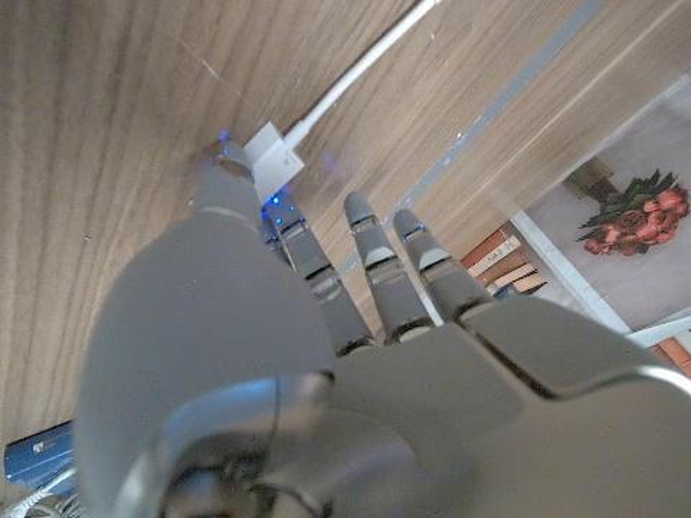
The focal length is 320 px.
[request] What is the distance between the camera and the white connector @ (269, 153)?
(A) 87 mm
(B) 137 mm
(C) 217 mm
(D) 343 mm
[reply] B
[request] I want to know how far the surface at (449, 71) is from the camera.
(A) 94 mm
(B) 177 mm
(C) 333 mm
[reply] B
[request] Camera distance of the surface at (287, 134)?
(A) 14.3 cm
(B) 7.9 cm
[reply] A
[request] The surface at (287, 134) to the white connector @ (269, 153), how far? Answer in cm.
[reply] 1.3 cm
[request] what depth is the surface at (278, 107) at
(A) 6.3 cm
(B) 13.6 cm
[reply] B
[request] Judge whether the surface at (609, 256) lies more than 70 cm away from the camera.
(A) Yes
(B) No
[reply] B
